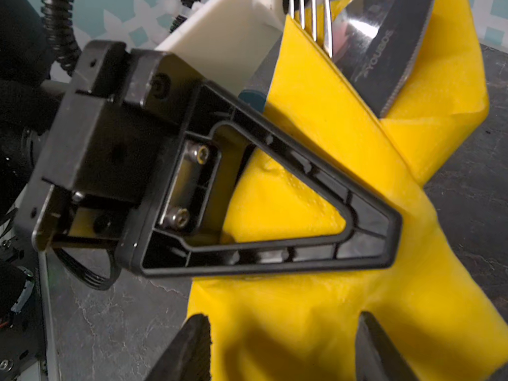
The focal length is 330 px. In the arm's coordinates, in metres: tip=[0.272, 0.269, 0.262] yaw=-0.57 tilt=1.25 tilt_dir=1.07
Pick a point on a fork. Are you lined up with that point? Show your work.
Fork: pixel (327, 10)
Going straight down, the gripper lands at: (285, 348)
Error right in the picture ≈ 0.028 m
Error up in the picture ≈ 0.093 m
Picture right, in the arm's axes = (cos(yaw), sin(yaw)) = (cos(-0.57), sin(-0.57)) = (0.842, -0.540)
Picture up, in the arm's axes = (-sin(yaw), cos(yaw)) = (0.540, 0.842)
Move = error right × picture right + error up × picture up = 0.028 × (0.842, -0.540) + 0.093 × (0.540, 0.842) = (0.074, 0.063) m
Target = tip + move = (0.272, 0.269) + (0.074, 0.063) = (0.346, 0.332) m
Length of the move = √(0.074² + 0.063²) = 0.097 m
Lined up (within 0.02 m)? 0.097 ≥ 0.02, so no
